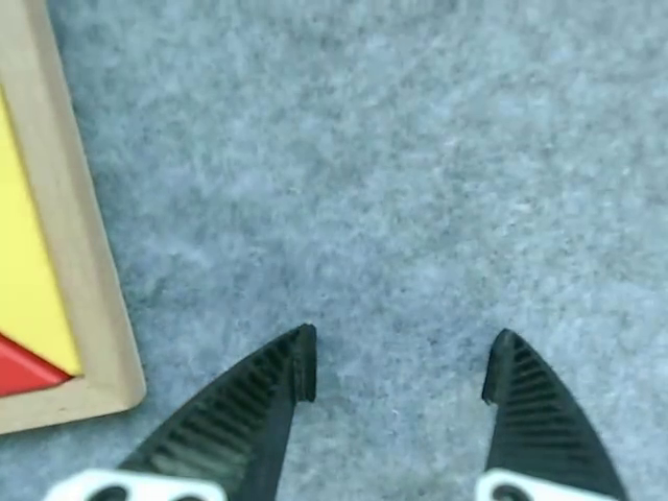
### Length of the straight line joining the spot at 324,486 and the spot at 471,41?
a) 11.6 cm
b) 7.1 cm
a)

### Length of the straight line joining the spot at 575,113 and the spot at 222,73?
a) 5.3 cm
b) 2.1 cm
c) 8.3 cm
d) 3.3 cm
c)

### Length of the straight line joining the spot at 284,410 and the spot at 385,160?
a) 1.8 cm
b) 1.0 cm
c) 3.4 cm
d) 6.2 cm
d)

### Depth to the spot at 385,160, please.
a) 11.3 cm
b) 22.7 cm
a)

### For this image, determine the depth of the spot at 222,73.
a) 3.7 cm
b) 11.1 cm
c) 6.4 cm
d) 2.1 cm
b)

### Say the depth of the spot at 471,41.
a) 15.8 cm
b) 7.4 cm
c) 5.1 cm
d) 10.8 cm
d)

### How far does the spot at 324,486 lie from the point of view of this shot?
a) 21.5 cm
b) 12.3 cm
b)

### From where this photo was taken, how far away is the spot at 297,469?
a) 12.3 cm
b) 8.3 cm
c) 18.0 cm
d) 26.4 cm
a)

